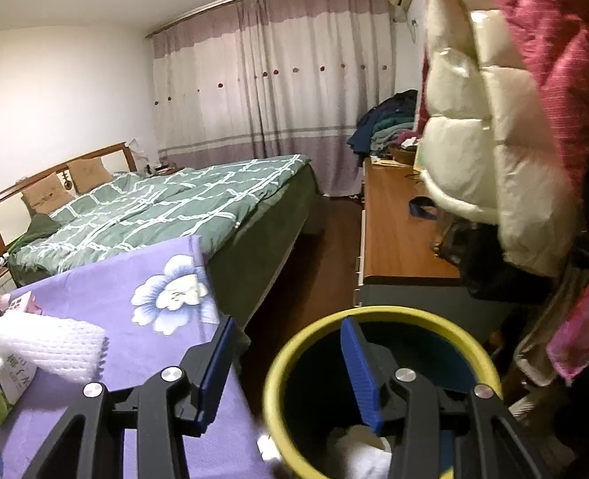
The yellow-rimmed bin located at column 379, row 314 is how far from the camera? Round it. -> 0.3 m
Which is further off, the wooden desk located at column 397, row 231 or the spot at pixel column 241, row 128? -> the spot at pixel column 241, row 128
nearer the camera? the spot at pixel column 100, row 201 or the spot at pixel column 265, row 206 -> the spot at pixel column 265, row 206
